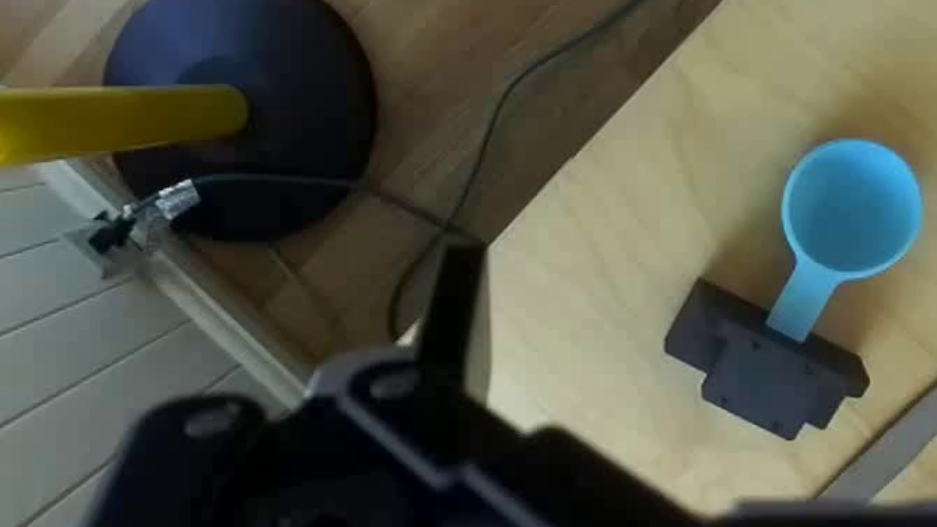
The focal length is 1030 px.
If the image were rotated by four quarter turns, would the black block seen at (778, 383) sit on the right or left? Answer: Right
If you ran np.flipud on the photo, which side would the black block seen at (778, 383) appear on, right or left? Answer: Right
